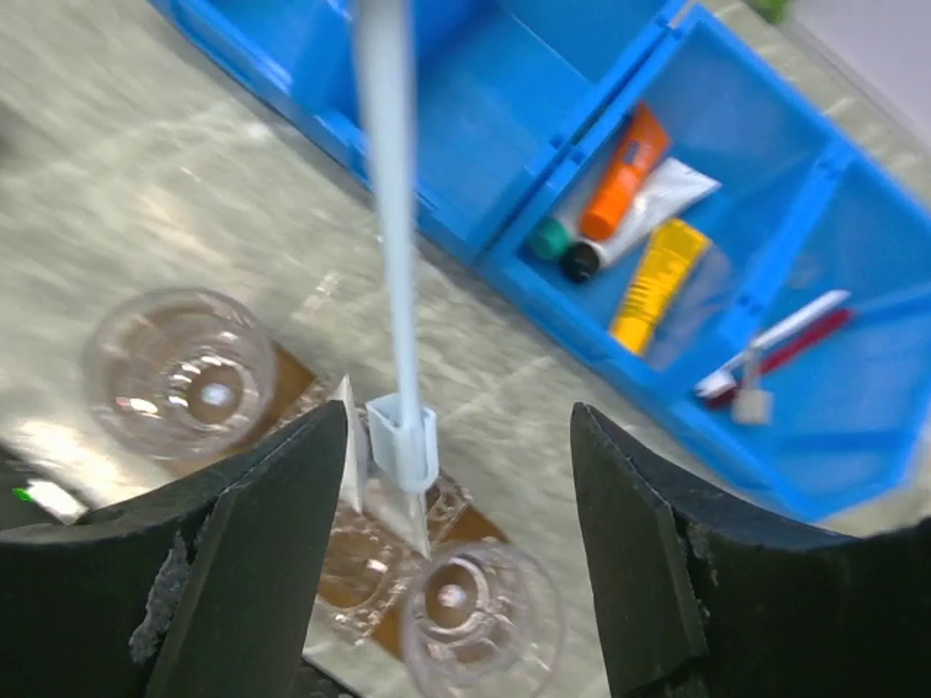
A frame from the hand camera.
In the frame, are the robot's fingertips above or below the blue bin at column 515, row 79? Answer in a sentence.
The robot's fingertips appear below the blue bin at column 515, row 79 in the frame.
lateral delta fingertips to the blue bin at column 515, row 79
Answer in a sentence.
Lining my fingers up with the blue bin at column 515, row 79 takes a sideways move of 3.6 centimeters to the right.
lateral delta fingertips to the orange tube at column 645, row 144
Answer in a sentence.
Lining my fingers up with the orange tube at column 645, row 144 takes a sideways move of 14.0 centimeters to the right.
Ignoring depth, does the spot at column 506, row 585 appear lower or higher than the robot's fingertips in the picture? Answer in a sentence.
The spot at column 506, row 585 is lower in the picture.
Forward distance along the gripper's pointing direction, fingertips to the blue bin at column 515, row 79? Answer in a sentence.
Only counting the approach direction, the blue bin at column 515, row 79 is forward of the fingertip plane by 40.5 centimeters.
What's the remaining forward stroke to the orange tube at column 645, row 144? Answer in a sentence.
In the gripper's forward direction, the gap from the tips to the orange tube at column 645, row 144 measures 34.2 centimeters.
